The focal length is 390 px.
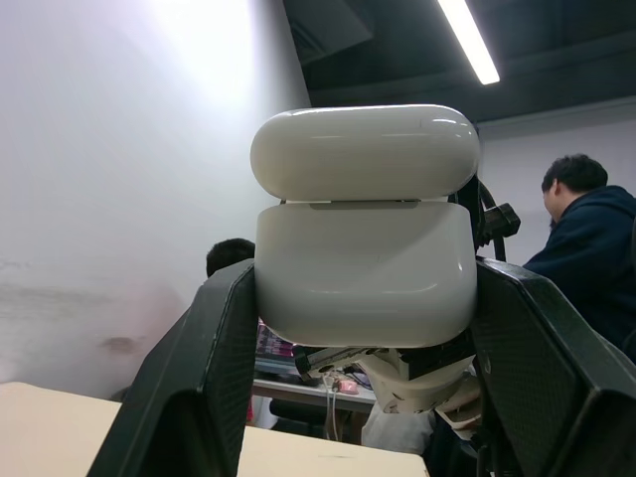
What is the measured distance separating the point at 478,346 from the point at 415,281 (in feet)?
0.07

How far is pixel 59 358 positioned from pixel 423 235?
1.03 meters

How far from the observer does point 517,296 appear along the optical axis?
0.07 meters

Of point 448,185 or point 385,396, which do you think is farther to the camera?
point 385,396

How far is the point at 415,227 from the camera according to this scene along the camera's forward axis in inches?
3.59

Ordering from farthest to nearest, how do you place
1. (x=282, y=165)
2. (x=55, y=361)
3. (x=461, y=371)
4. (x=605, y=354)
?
(x=55, y=361), (x=461, y=371), (x=282, y=165), (x=605, y=354)

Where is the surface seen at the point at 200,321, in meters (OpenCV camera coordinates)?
(-0.021, 0.014, 0.069)

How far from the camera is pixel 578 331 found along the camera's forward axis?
0.06m

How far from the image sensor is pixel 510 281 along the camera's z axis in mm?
78

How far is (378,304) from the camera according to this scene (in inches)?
3.41

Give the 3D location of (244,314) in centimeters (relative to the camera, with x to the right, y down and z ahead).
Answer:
(-1.5, 1.6, 8.3)

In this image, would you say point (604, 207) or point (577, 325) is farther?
point (604, 207)

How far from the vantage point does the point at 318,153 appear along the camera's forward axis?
3.39 inches

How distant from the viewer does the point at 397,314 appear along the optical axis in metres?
0.09

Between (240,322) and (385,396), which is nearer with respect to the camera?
(240,322)

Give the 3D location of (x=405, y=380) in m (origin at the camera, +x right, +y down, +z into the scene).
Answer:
(0.043, 0.069, 0.192)

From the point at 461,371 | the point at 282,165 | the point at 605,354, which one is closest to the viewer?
the point at 605,354

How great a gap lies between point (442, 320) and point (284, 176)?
48mm

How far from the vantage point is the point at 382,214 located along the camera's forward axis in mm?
93

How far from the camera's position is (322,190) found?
3.60 inches

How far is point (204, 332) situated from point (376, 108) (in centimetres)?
6.0

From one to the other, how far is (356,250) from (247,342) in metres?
0.03
